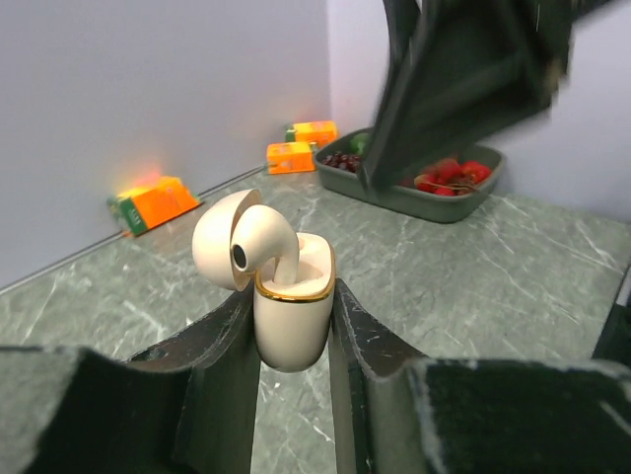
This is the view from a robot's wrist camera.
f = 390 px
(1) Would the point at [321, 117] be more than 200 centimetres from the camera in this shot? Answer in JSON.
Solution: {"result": false}
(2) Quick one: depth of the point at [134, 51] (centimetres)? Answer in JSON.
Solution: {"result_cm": 66.0}
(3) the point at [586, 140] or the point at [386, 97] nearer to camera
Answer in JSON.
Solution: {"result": "point at [386, 97]"}
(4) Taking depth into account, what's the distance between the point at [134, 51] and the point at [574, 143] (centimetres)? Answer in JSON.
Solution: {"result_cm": 79.4}
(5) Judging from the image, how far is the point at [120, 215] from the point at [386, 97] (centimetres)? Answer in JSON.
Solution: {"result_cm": 62.7}
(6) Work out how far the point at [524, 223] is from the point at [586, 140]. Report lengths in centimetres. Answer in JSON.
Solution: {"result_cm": 18.7}
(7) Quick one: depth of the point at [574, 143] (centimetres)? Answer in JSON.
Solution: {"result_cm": 68.7}
